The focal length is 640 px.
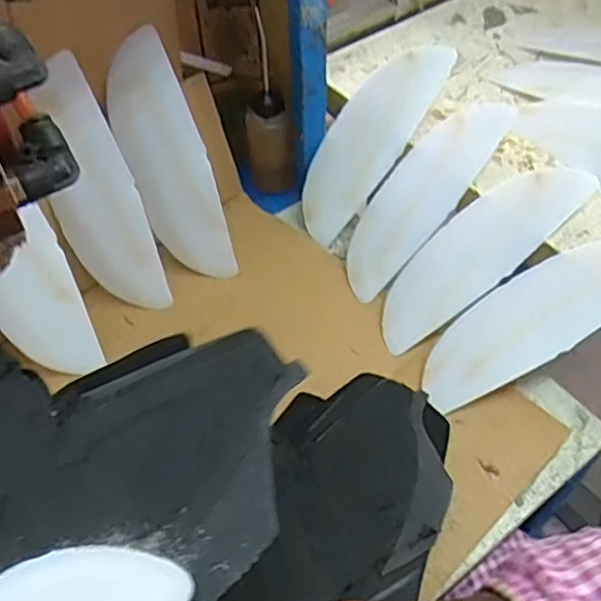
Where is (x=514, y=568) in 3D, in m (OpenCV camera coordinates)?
(0.098, 0.123, 0.296)

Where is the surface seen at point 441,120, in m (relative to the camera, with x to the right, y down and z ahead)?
(0.139, -0.178, 0.636)

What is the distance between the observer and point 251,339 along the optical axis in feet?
0.940

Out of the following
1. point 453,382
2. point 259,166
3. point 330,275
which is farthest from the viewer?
point 259,166

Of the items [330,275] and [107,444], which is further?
[330,275]

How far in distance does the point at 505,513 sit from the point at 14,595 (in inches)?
13.62

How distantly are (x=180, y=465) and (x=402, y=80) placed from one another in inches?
19.16

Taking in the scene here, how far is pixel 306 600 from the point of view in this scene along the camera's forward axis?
38.0 cm

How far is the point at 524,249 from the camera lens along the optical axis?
1.806 ft

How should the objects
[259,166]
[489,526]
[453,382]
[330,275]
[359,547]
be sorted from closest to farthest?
[359,547], [489,526], [453,382], [330,275], [259,166]

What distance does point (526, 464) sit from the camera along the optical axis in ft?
1.600

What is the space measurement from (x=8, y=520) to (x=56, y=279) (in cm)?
30.4

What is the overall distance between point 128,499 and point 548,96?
1.944 ft

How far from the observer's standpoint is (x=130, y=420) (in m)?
0.268

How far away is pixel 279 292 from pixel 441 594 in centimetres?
28.6

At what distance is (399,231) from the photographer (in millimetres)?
602

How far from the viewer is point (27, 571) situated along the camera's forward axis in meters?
0.243

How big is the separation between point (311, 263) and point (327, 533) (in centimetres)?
28.2

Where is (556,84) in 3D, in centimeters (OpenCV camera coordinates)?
(26.5, -22.4, 66.7)

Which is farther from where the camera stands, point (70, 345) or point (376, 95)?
point (376, 95)

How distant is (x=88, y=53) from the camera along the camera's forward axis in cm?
51.4

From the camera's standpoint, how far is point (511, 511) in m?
0.470
